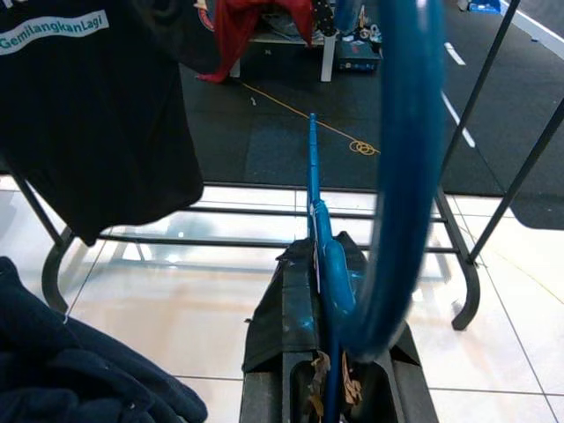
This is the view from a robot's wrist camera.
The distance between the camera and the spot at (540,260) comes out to 100.4 centimetres.
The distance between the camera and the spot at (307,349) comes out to 6.6 centimetres.
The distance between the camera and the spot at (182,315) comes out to 86.9 centimetres.
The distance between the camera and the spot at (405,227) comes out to 6.9 centimetres.
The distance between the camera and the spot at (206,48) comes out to 63.5 centimetres.
